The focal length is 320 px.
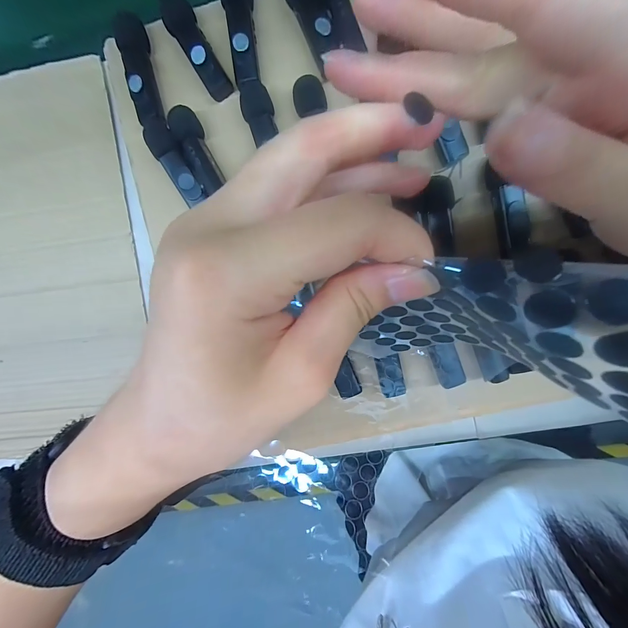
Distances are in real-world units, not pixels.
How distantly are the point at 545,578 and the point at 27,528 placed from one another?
0.202m

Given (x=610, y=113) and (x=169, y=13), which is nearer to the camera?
(x=610, y=113)

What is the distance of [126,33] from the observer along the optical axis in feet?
0.674

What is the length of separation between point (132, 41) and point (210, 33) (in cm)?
5.0

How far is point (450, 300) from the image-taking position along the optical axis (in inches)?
4.88

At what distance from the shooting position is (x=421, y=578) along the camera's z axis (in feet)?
0.546

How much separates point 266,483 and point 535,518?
0.487 feet

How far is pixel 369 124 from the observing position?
8.4 cm

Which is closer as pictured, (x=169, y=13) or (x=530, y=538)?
(x=530, y=538)

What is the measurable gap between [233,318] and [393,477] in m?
0.357

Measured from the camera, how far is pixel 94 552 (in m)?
0.114

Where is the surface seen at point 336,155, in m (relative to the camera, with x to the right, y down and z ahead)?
(0.006, -0.042, 0.084)

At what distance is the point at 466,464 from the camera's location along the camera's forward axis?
327mm

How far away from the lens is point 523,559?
14.7cm

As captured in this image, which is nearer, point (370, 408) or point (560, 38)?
point (560, 38)

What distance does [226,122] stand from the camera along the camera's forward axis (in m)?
0.216

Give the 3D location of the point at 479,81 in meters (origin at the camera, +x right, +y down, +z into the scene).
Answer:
(0.044, -0.062, 0.082)

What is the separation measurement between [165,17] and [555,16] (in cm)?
23.0

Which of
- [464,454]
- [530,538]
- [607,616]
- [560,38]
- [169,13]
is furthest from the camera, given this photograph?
[464,454]

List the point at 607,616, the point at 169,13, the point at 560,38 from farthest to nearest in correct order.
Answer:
the point at 169,13
the point at 607,616
the point at 560,38

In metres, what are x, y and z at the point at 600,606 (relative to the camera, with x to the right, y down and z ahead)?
(0.108, 0.111, 0.118)

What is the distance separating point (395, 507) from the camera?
346 millimetres
